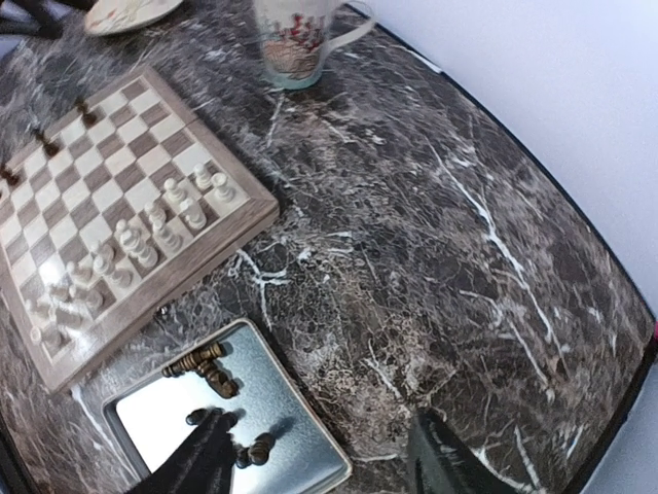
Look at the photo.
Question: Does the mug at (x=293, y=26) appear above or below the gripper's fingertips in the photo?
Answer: above

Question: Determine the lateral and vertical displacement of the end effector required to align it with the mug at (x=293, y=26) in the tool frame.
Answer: 29 mm left / 158 mm up

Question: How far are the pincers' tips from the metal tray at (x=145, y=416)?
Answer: approx. 253 mm

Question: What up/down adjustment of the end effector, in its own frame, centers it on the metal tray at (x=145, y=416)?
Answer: 164 mm down

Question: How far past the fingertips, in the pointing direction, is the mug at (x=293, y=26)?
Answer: approx. 319 mm

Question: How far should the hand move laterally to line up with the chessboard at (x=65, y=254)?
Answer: 253 mm left

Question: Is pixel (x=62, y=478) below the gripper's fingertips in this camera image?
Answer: yes

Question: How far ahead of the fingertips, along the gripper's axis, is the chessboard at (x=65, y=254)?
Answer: approx. 193 mm

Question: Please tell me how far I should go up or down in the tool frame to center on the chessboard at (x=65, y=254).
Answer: 43 mm down

